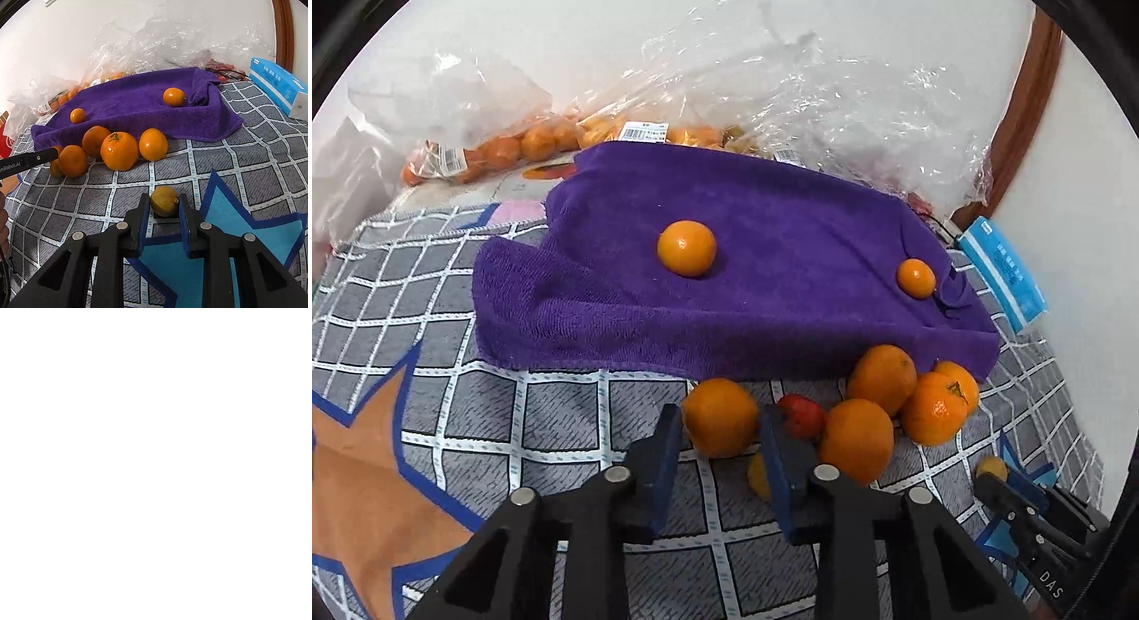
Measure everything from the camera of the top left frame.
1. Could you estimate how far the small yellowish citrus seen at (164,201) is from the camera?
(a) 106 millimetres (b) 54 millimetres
(a) 106 millimetres
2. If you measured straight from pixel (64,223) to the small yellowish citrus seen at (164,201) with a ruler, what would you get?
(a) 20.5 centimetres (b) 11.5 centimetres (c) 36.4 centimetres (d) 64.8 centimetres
(b) 11.5 centimetres
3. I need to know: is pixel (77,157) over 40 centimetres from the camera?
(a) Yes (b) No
(b) No
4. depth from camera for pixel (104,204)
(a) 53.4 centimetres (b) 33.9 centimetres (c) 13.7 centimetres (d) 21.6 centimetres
(c) 13.7 centimetres
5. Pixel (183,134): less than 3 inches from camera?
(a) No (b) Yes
(a) No
